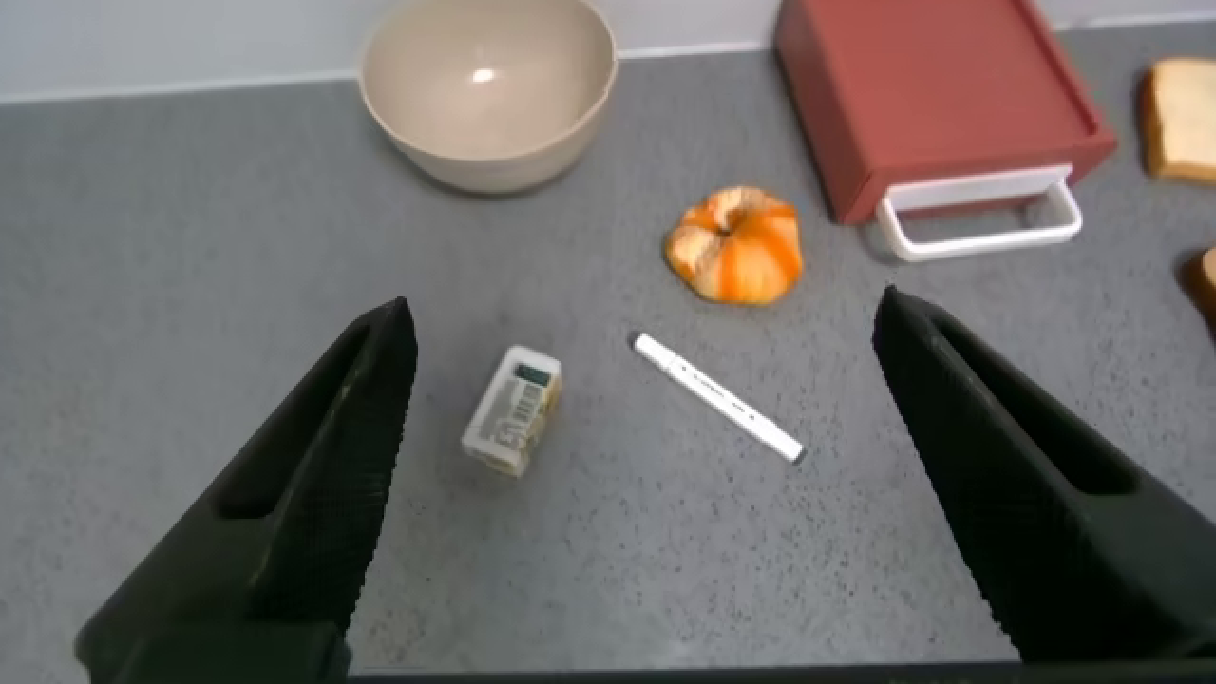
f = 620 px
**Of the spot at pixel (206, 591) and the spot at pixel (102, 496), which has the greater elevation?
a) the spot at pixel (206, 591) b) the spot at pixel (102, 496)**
a)

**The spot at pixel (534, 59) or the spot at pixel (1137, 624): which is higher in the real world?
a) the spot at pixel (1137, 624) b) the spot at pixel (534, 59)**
a)

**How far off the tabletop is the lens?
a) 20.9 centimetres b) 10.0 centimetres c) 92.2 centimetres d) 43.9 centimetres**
d)

